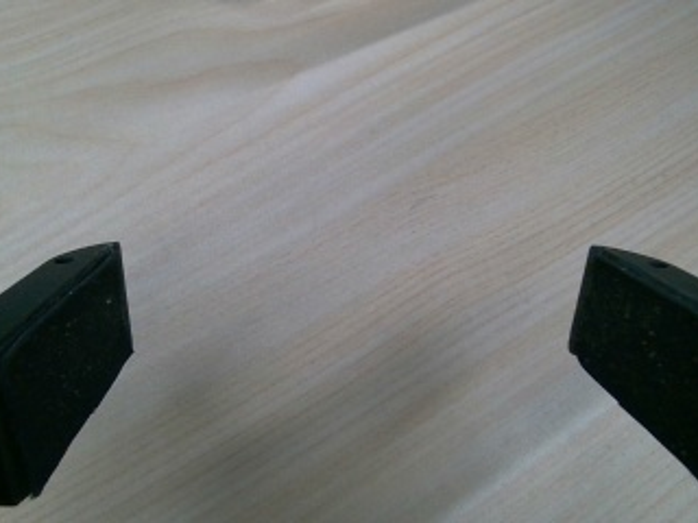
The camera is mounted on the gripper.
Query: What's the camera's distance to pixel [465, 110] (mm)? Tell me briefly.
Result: Maybe 157 mm.
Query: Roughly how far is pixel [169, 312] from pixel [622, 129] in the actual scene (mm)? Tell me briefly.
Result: Straight line: 156 mm.
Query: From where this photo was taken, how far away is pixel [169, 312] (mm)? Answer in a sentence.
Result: Its depth is about 122 mm.
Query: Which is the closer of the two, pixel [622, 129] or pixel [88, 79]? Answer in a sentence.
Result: Pixel [88, 79] is the nearer one.
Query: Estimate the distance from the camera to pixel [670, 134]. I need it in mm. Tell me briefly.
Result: About 166 mm.
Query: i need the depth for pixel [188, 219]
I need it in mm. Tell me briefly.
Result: About 131 mm from the camera.
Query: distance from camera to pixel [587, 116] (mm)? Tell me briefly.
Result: About 163 mm.
